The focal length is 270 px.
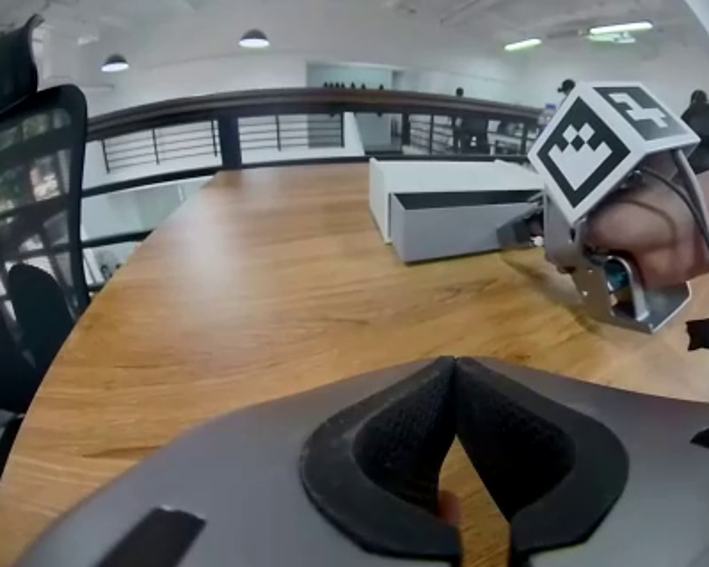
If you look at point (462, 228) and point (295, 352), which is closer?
point (295, 352)

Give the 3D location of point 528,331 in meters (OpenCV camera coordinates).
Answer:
(0.137, 0.046, 0.189)

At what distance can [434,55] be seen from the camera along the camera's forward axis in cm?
452.6

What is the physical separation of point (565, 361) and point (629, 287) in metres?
0.073

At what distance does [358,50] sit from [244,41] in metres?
2.329

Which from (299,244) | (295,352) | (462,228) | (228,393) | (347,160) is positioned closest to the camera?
(228,393)

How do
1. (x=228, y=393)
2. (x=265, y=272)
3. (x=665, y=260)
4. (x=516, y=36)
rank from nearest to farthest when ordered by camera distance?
(x=665, y=260), (x=228, y=393), (x=265, y=272), (x=516, y=36)

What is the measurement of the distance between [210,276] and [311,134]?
6153 millimetres

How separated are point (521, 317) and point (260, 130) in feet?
20.906

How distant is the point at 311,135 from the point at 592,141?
6.209 metres

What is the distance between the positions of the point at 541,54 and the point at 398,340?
6.839 metres

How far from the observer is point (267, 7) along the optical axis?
11.929 feet

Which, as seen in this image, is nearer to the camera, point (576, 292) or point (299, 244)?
point (576, 292)

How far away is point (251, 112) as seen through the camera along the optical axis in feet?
2.494

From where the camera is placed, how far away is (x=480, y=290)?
0.790ft

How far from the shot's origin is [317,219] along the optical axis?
0.417 meters

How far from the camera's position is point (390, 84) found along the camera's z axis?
204.47 inches

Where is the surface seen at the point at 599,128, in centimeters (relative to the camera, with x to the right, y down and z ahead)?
(12.9, -8.2, 8.8)

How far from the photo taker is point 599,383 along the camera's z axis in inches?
5.36

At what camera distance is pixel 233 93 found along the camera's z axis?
72.2cm

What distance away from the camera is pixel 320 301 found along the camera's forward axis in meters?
0.254

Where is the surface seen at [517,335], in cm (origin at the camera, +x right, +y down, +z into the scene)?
(12.6, 4.7, 18.9)

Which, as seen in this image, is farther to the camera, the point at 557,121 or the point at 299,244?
the point at 299,244
